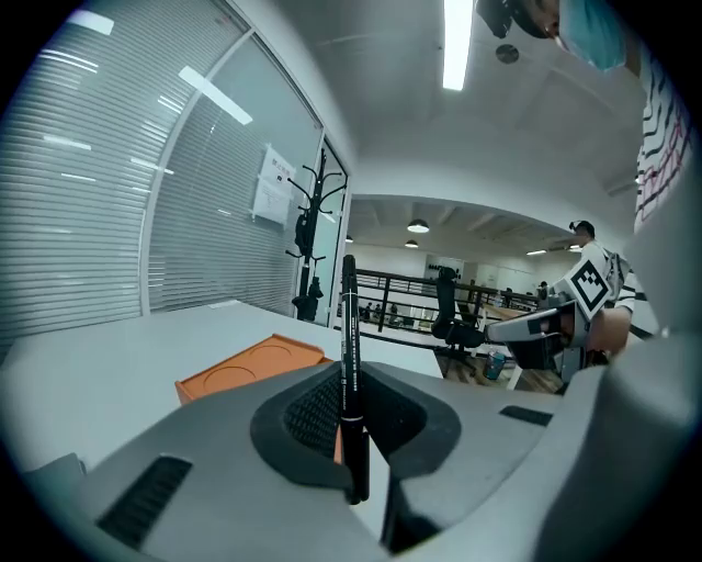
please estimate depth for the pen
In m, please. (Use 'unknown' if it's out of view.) 0.10 m
